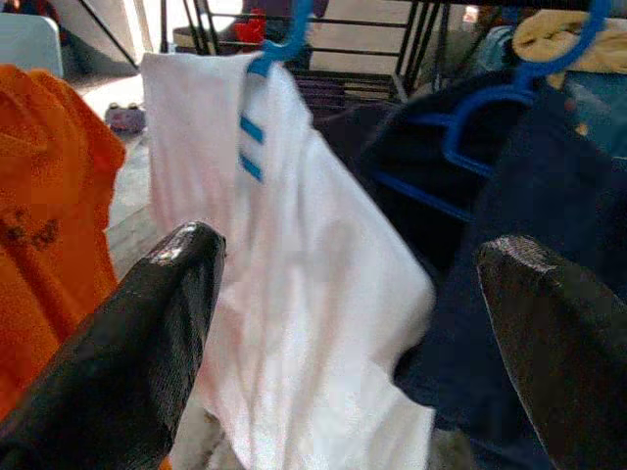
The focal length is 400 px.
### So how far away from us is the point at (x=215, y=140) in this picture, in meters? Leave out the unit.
0.322

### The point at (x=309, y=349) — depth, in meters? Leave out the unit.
0.318

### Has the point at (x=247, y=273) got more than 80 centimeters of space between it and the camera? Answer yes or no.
no

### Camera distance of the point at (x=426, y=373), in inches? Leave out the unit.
8.1

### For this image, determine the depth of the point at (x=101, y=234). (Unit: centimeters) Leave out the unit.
46.3

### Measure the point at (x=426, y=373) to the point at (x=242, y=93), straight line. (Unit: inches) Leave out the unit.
8.3

